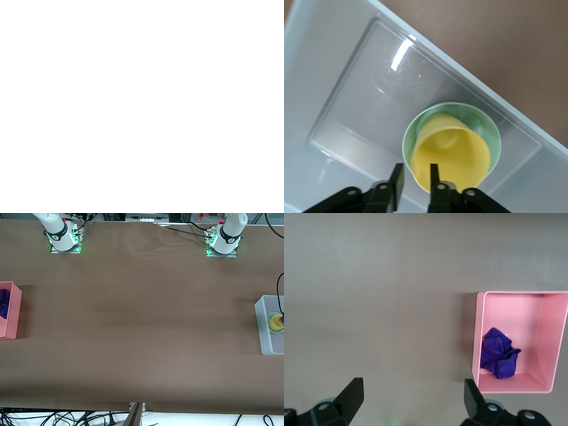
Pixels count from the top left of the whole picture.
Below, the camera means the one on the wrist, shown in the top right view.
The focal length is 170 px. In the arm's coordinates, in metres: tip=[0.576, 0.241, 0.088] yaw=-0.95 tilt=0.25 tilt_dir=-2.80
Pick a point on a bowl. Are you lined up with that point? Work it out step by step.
Bowl: at (483, 126)
Where the gripper would land: (420, 154)
Error right in the image ≈ 0.080 m
Error up in the image ≈ 0.013 m
Image right, in the arm's axes = (cos(yaw), sin(yaw)) = (cos(-0.95), sin(-0.95)) = (0.582, -0.813)
Image up, in the arm's axes = (-sin(yaw), cos(yaw)) = (0.813, 0.582)
Move = error right * image right + error up * image up = 0.080 * (0.582, -0.813) + 0.013 * (0.813, 0.582) = (0.057, -0.057) m
Goal = tip + move = (0.576, 0.241) + (0.057, -0.057) = (0.633, 0.184) m
Distance to move = sqrt(0.057^2 + (-0.057)^2) = 0.081 m
Lined up (within 0.02 m)? 0.081 >= 0.02, so no
